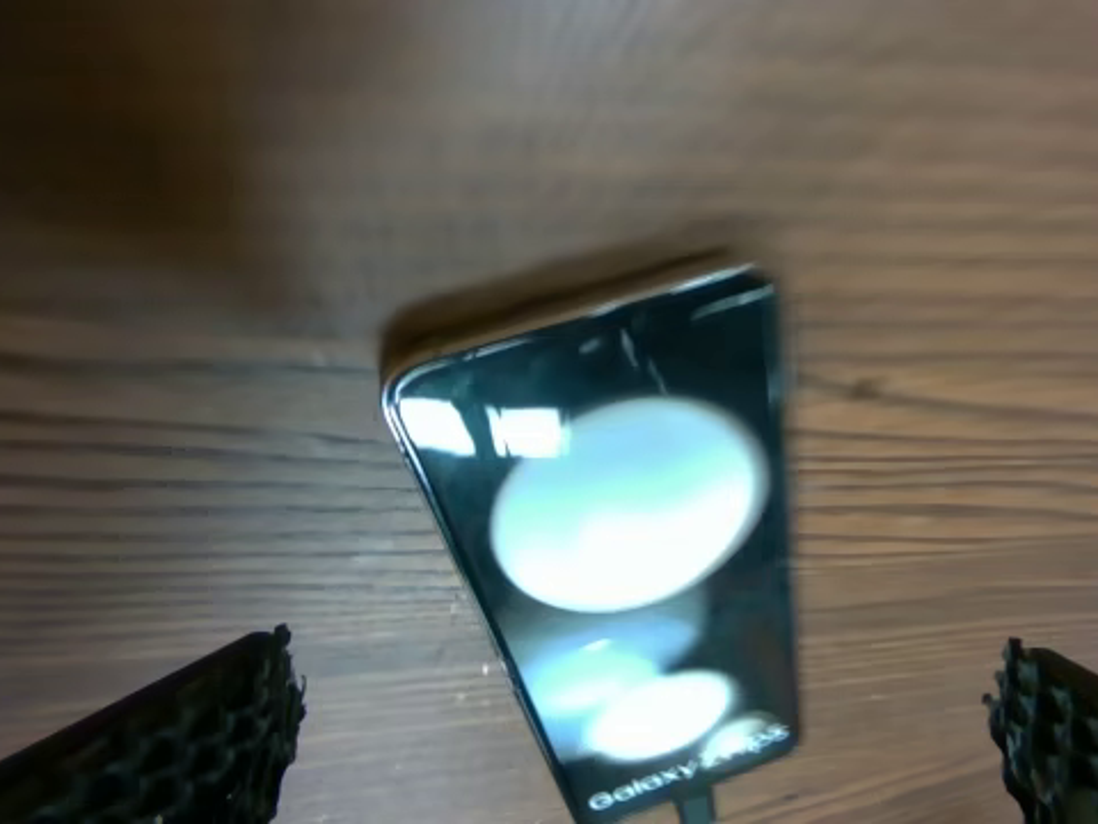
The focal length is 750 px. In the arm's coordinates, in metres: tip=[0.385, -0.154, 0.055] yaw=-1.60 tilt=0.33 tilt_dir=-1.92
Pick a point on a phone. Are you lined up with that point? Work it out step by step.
Phone: pixel (589, 415)
Spot straight below the gripper: (561, 447)
Error right in the image ≈ 0.006 m
Error up in the image ≈ 0.006 m
Image right, in the arm's axes = (cos(yaw), sin(yaw)) = (cos(-1.60), sin(-1.60)) = (-0.029, -1.000)
Image up, in the arm's axes = (-sin(yaw), cos(yaw)) = (1.000, -0.029)
Move = error right × image right + error up × image up = 0.006 × (-0.029, -1.000) + 0.006 × (1.000, -0.029) = (0.006, -0.006) m
Target = tip + move = (0.385, -0.154) + (0.006, -0.006) = (0.391, -0.160) m
Length of the move = √(0.006² + (-0.006)²) = 0.008 m
Lined up (within 0.02 m)? 0.008 < 0.02, so yes
